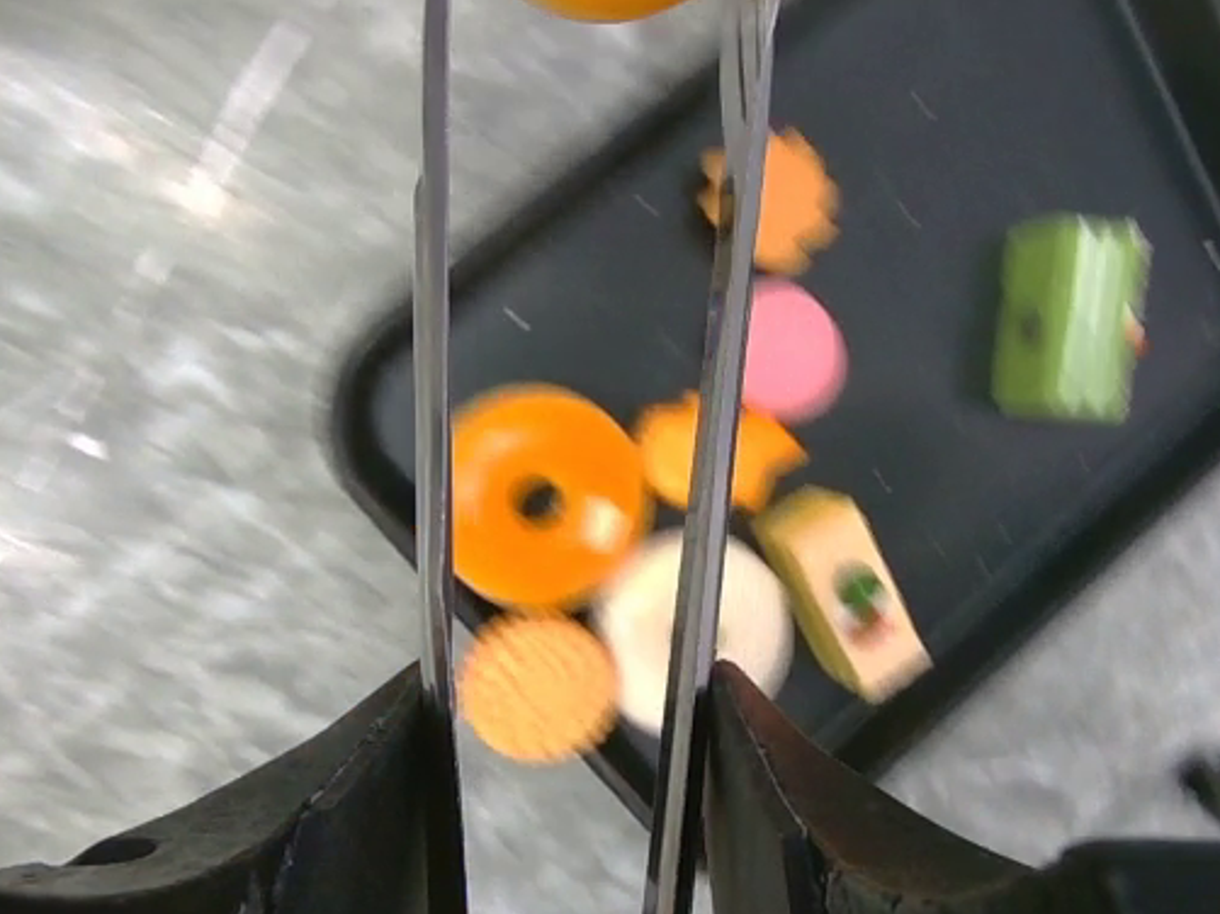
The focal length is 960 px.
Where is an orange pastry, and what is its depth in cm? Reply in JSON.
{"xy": [555, 504], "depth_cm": 29.6}
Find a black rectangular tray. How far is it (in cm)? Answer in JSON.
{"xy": [966, 108], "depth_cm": 34.0}
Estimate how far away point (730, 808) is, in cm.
8.7
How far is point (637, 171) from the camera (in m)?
0.311
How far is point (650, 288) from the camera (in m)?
0.320
